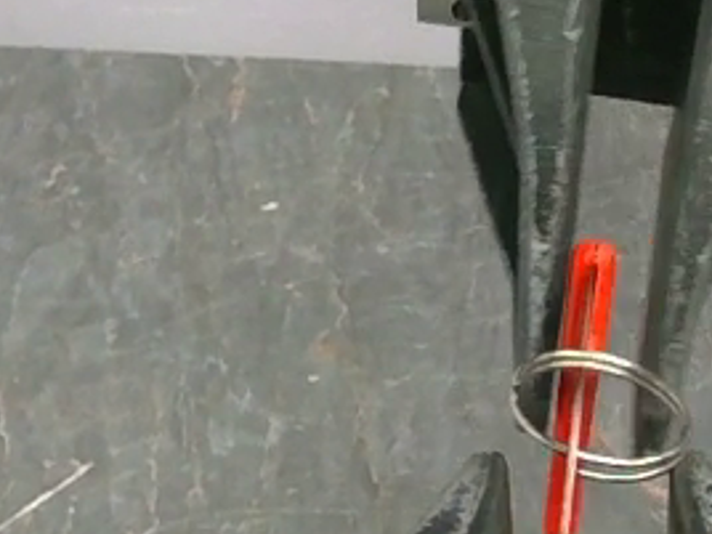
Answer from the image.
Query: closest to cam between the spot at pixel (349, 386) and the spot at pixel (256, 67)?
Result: Of the spot at pixel (349, 386) and the spot at pixel (256, 67), nearest the camera position is the spot at pixel (349, 386).
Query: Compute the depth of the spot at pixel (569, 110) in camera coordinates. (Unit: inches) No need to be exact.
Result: The estimated depth of the spot at pixel (569, 110) from the camera is 7 inches.
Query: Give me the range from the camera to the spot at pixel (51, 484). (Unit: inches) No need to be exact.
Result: From the look of it, the spot at pixel (51, 484) is 25 inches from the camera.
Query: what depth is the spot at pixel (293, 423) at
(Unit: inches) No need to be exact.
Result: From the look of it, the spot at pixel (293, 423) is 25 inches from the camera.
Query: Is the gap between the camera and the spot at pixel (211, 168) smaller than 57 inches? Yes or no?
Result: yes
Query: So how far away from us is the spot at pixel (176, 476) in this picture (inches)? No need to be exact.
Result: Relative to the camera, the spot at pixel (176, 476) sits at a depth of 24 inches.
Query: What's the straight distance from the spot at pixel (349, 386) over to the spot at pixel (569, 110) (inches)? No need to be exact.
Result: distance from the spot at pixel (349, 386) to the spot at pixel (569, 110) is roughly 19 inches
